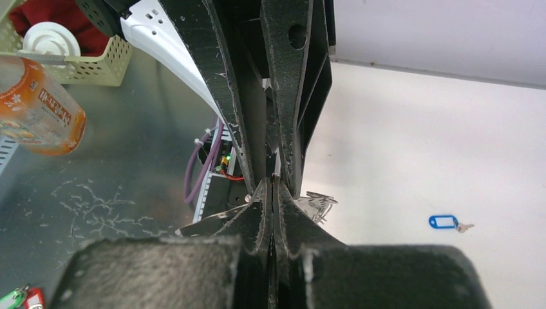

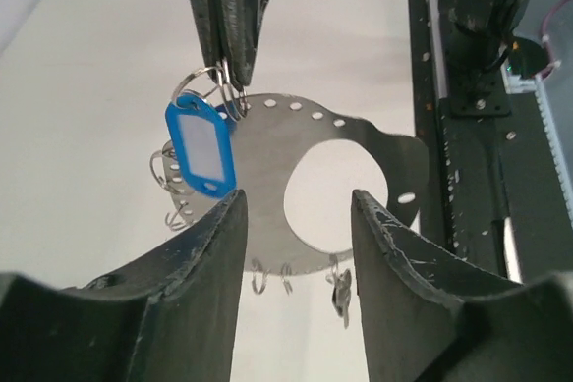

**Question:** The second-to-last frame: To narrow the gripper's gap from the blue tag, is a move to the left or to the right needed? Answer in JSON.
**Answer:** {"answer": "right"}

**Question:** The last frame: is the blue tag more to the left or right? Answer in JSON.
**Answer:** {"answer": "left"}

